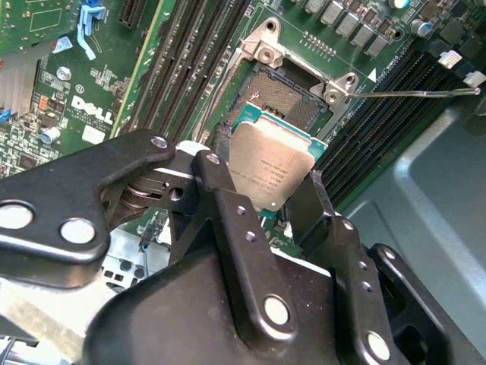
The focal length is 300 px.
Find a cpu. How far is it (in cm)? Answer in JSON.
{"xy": [274, 160], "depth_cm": 14.4}
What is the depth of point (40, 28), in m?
0.12
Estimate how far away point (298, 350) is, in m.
0.06
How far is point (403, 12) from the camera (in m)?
0.16
